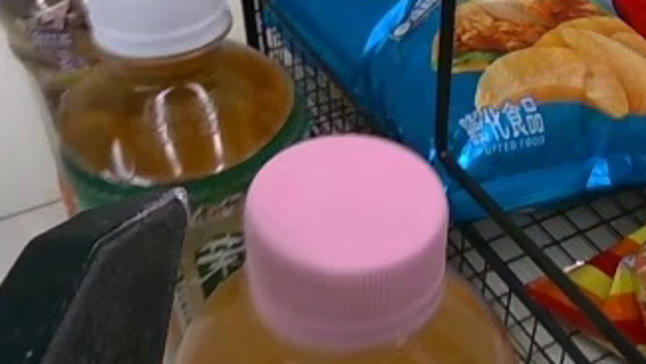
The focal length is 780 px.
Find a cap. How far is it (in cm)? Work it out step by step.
Position in the image: (342, 211)
Edge pixels: (345, 136), (345, 351)
Span in the image = 351 − 136 = 215 px
Physical span ≈ 3.2 cm
Depth = focal length × physical span ÷ span in the image = 780 × 3.2 ÷ 215 = 11.6 cm
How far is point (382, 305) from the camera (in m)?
0.107
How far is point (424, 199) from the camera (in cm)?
11.3
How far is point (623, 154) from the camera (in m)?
0.265
